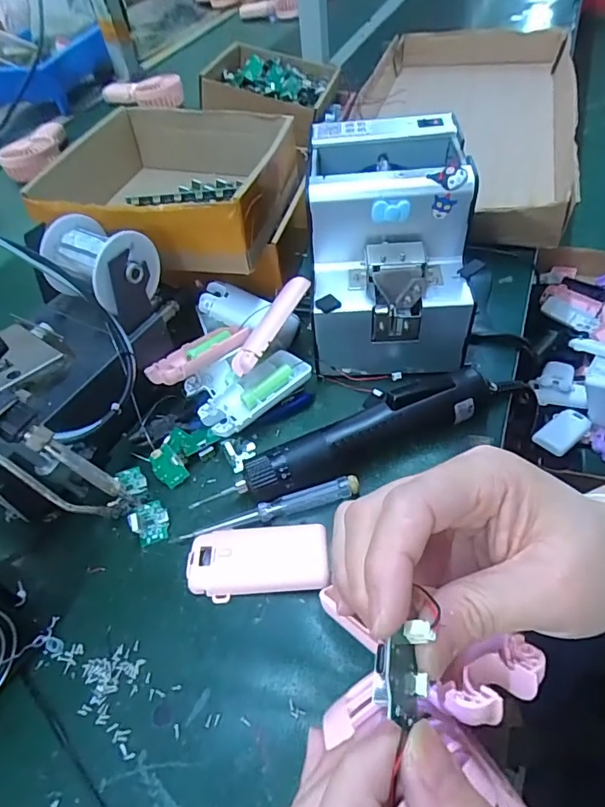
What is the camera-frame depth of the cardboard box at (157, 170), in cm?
48.3
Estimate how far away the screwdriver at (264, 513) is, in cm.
35.5
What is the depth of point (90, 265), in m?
0.361
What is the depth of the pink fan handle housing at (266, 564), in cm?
33.0
